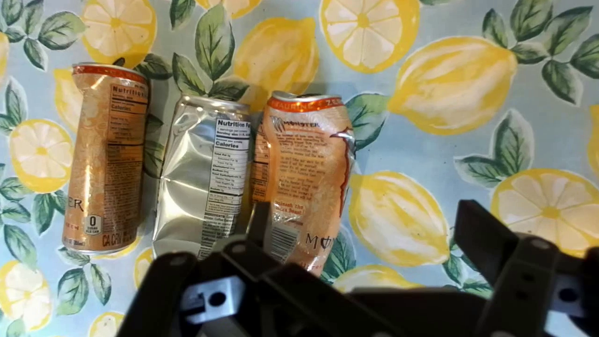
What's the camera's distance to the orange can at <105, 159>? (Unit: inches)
about 10.8 inches

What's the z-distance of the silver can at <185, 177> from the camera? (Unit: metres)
about 0.263 metres

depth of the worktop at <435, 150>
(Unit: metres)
about 0.269 metres

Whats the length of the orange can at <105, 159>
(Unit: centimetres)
about 15.3 centimetres

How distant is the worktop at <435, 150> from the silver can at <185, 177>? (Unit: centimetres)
about 19.5 centimetres

